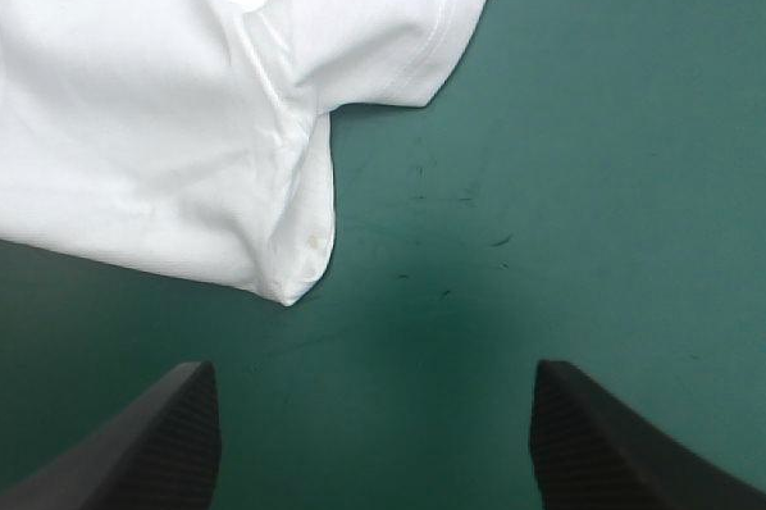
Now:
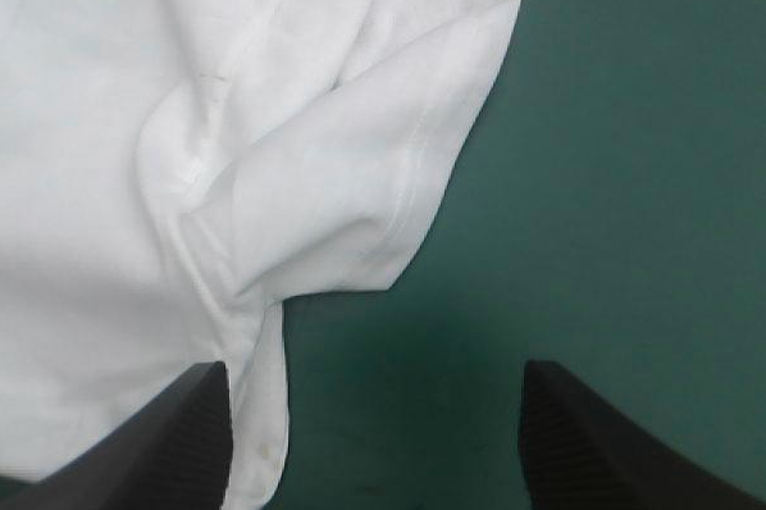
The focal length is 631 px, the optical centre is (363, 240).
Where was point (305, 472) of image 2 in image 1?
[347, 264]
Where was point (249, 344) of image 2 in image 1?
[304, 136]
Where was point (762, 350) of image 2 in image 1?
[760, 160]
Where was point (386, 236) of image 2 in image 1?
[427, 47]
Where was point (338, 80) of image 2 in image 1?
out of view
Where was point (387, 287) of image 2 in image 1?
[425, 103]
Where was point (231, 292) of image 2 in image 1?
[290, 83]
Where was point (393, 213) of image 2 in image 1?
[435, 23]
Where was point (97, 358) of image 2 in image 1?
[168, 154]
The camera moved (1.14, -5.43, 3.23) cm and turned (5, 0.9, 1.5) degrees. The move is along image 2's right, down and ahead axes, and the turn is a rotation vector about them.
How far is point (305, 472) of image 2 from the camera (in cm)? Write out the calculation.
In image 1: (347, 264)
Lens distortion: small
Without the rotation = (347, 264) rotated by (-5, -0.9, -1.5) degrees = (338, 320)
Disparity in y = 320 - 472 = -152 px
Pixels from centre = 320 - 240 = 80 px
Depth = (focal length * move down - pixels from centre * move ahead) / disparity = (631 * (-5.43) - 80 * 3.23) / (-152) = (-3426.33 - 258.4) / (-152) = -3684.73 / (-152) = 24.2 cm
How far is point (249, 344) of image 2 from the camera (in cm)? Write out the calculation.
In image 1: (304, 136)
Lens distortion: small
Without the rotation = (304, 136) rotated by (-5, -0.9, -1.5) degrees = (293, 193)
Disparity in y = 193 - 344 = -151 px
Pixels from centre = 193 - 240 = -47 px
Depth = (focal length * move down - pixels from centre * move ahead) / disparity = (631 * (-5.43) - (-47) * 3.23) / (-151) = (-3426.33 - (-151.81)) / (-151) = -3274.52 / (-151) = 21.7 cm
